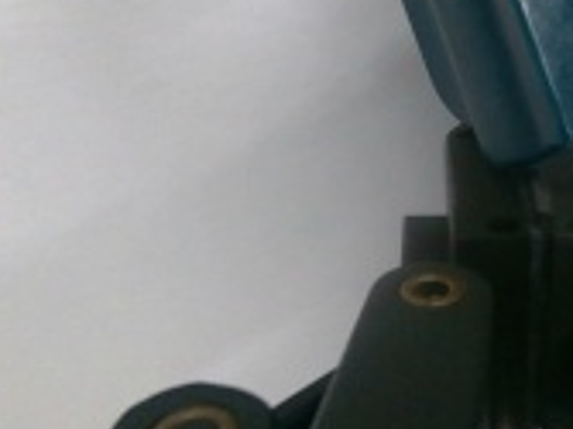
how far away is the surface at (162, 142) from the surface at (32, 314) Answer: 3.3 cm
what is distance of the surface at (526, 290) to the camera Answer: 8.0 cm
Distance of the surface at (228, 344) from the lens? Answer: 12.4 cm
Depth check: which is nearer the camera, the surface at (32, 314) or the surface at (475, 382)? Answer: the surface at (475, 382)
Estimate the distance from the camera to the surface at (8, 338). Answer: 12.5 cm
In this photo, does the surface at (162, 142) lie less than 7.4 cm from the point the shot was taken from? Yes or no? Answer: no
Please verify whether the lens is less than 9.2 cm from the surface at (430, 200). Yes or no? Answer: no
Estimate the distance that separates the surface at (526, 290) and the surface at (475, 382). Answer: 2.2 cm
